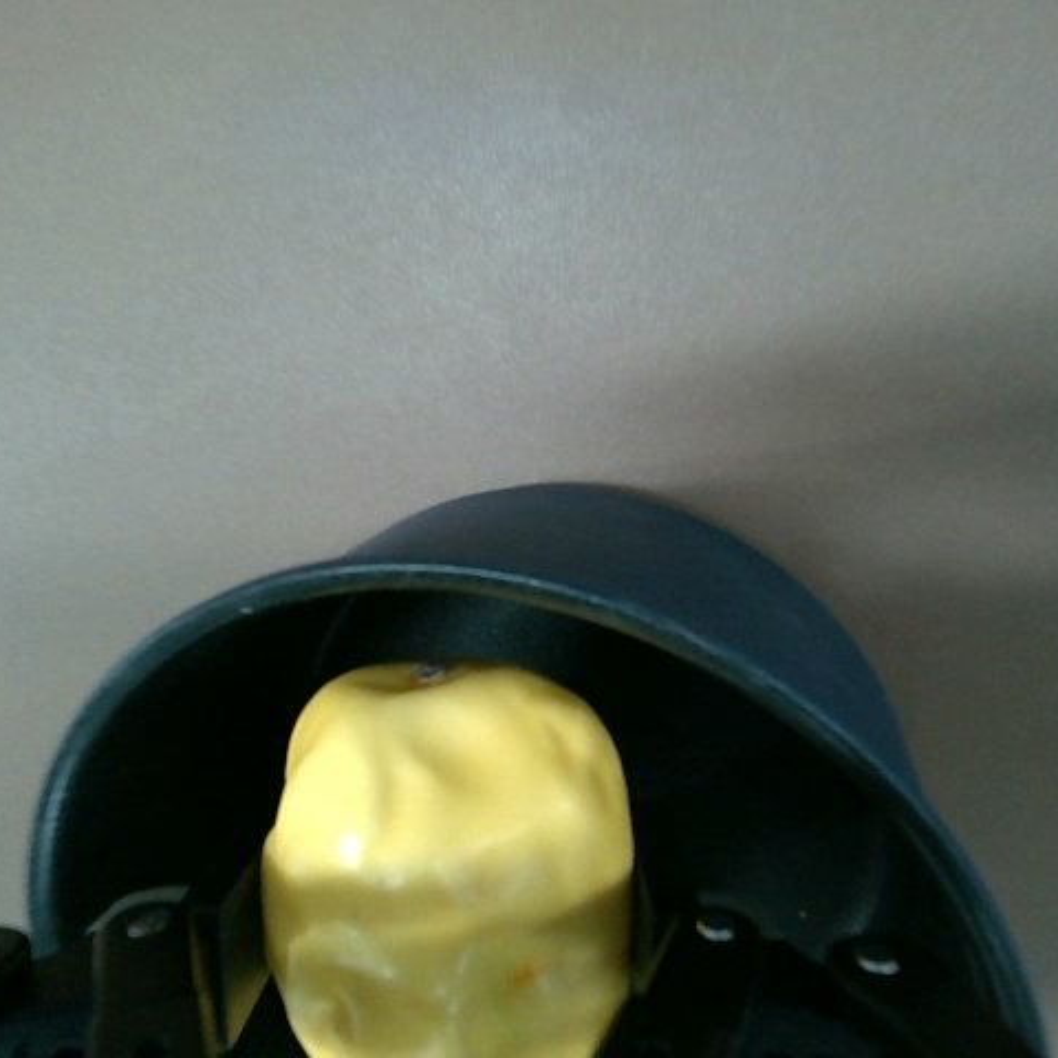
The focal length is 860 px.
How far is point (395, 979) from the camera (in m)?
0.116
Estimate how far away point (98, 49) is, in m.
0.205
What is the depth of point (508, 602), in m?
0.196
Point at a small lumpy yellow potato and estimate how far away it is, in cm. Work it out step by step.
Pixel: (452, 862)
Endpoints: (261, 860), (631, 866)
Apparent span = sqrt((631 - 261)**2 + (866 - 860)**2) = 370 px
True span ~ 5.5 cm
Distance = focal length * true span / apparent span = 860 * 5.5 / 370 = 12.8 cm
